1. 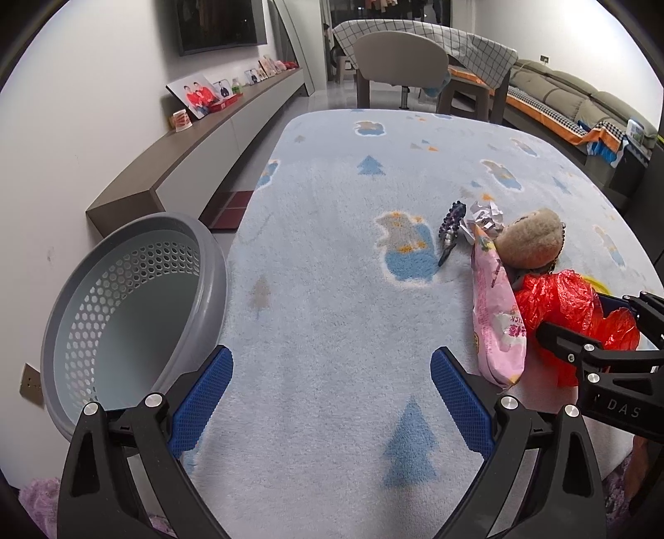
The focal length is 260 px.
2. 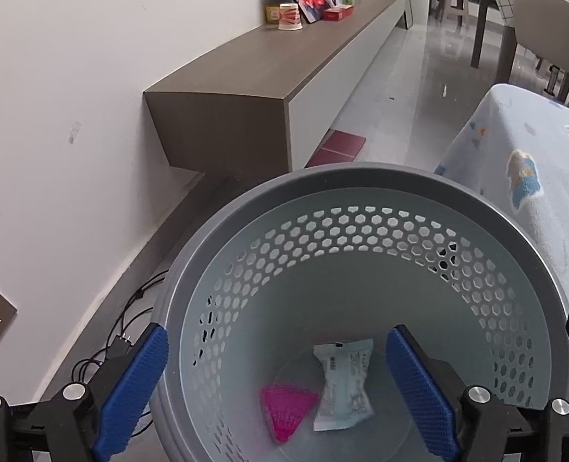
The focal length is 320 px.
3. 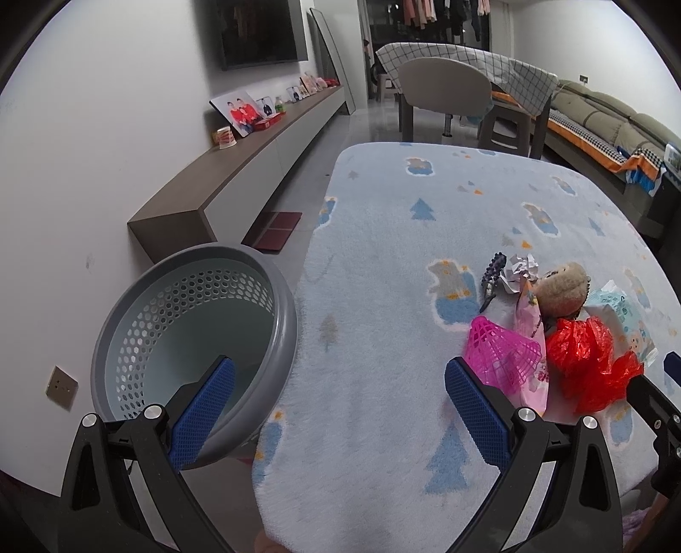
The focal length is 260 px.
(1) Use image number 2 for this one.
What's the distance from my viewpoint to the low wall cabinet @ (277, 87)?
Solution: 0.521 m or so.
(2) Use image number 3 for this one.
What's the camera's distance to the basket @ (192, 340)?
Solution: I'd say 0.366 m.
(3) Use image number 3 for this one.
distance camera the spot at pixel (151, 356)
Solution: Its depth is about 0.298 m.
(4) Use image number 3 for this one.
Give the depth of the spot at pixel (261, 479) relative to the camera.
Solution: Roughly 0.144 m.
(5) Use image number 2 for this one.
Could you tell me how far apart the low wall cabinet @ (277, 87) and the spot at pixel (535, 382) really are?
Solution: I get 0.544 m.
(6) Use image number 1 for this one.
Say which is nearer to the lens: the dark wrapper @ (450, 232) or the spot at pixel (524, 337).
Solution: The nearer one is the spot at pixel (524, 337).
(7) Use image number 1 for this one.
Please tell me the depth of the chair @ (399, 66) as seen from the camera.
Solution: I'd estimate 0.677 m.
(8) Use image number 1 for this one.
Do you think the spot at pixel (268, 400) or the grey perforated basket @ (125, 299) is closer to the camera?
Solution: The closer one is the spot at pixel (268, 400).
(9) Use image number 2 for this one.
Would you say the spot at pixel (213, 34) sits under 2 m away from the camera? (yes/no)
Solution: Yes.
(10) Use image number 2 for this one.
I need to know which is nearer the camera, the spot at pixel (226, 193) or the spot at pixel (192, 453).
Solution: Pretty sure it's the spot at pixel (192, 453).
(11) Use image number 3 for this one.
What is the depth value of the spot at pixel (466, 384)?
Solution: Around 0.087 m.
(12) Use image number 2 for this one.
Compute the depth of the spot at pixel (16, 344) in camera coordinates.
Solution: I'd estimate 0.403 m.
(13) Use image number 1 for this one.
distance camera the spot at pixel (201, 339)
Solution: I'd estimate 0.149 m.
